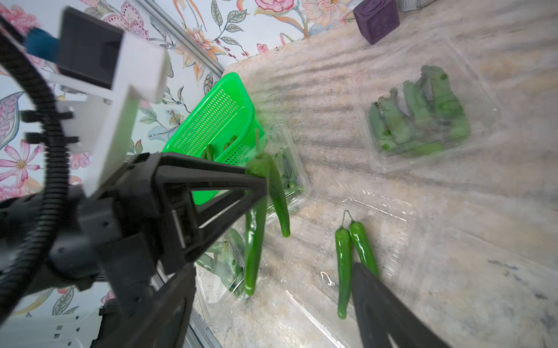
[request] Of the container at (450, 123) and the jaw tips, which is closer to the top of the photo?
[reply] The container at (450, 123) is nearer the top of the photo than the jaw tips.
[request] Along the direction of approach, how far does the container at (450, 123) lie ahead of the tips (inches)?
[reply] Around 7 in forward.
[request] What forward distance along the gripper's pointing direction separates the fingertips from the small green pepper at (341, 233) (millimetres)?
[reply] Around 141 mm forward.
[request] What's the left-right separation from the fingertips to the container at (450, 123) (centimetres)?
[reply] About 22 cm to the right, I think.
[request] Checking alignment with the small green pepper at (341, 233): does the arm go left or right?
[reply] Confirmed: right.
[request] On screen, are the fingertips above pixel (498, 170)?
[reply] No.
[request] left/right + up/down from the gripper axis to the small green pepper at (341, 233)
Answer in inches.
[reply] Shift 4 in to the right and 4 in down.
